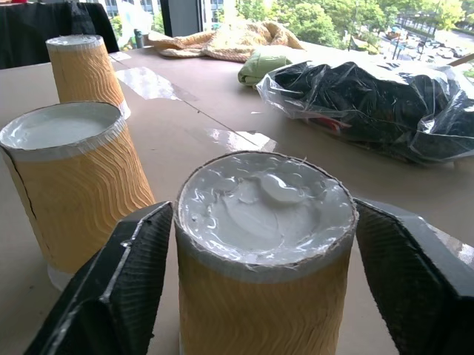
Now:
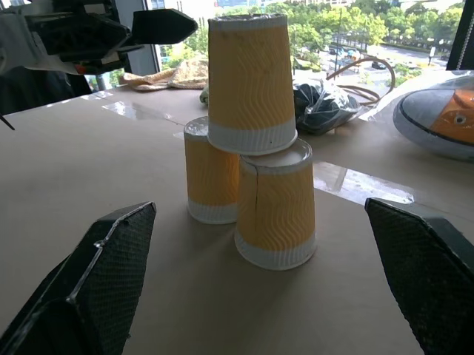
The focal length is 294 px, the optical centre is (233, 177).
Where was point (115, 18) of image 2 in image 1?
out of view
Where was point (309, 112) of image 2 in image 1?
[427, 130]
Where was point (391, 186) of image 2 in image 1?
out of view
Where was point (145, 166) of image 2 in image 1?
hidden
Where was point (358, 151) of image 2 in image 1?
out of view
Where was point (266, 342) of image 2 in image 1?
out of view
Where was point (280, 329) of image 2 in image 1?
out of view
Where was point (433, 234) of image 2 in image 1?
on the gripper
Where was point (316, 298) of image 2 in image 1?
out of view
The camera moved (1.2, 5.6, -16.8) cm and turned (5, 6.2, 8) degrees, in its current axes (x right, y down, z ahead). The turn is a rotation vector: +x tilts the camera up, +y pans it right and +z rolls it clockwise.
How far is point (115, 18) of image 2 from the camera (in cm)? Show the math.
Same point in image 1: out of view, so can't triangulate
Depth ≈ 26.6 cm
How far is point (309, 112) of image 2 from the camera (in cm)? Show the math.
Same point in image 1: (427, 130)
Lens distortion: small
Corrected for the turn = (427, 130) rotated by (-5, -6.2, -8) degrees = (376, 136)
Parallax in x = 376 − 309 = 67 px
Pixels from centre = 376 − 233 = 143 px
Depth = (focal length × move right − pixels from centre × move ahead) ÷ parallax = (294 × 1.2 − 143 × (-16.8)) ÷ 67 = (352.8 − (-2402.4)) ÷ 67 = 2755.2 ÷ 67 = 41.1 cm
